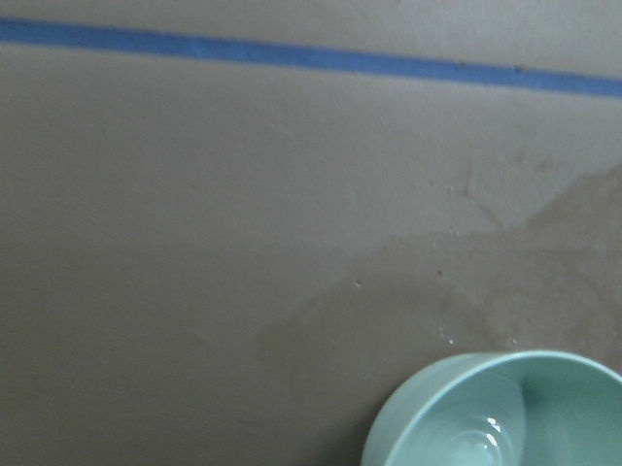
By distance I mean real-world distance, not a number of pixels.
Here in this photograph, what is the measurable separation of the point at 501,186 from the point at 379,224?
61 millimetres

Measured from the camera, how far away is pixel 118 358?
0.172 metres

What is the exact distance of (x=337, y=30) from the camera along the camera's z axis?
0.637 feet

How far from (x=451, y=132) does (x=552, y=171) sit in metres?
0.053

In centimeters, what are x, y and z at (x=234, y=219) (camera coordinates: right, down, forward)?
(-3.1, -0.6, 18.3)

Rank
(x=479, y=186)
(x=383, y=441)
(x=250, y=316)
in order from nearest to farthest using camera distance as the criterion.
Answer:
(x=383, y=441) < (x=250, y=316) < (x=479, y=186)

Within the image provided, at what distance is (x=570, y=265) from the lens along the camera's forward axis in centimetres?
21.1

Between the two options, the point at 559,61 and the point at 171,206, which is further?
the point at 559,61

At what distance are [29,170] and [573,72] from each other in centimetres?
24.1

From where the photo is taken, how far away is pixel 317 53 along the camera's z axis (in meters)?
0.192

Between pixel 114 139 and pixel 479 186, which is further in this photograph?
pixel 479 186

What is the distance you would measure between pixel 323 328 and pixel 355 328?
0.014m

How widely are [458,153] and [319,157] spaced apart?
64mm

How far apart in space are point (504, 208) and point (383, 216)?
0.058m

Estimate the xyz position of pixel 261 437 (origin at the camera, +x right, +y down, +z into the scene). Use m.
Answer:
(-0.020, 0.081, 0.181)

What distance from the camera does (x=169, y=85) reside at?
18.0 centimetres

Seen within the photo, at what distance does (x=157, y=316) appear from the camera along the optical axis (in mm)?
176

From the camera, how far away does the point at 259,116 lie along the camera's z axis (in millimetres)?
187

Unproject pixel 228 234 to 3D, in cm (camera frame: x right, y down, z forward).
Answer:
(-3.3, 0.0, 18.2)

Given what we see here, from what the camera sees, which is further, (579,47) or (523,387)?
(579,47)

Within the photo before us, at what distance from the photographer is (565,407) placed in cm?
18.6

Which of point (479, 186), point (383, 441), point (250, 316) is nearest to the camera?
point (383, 441)

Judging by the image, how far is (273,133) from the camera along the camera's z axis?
0.187 m
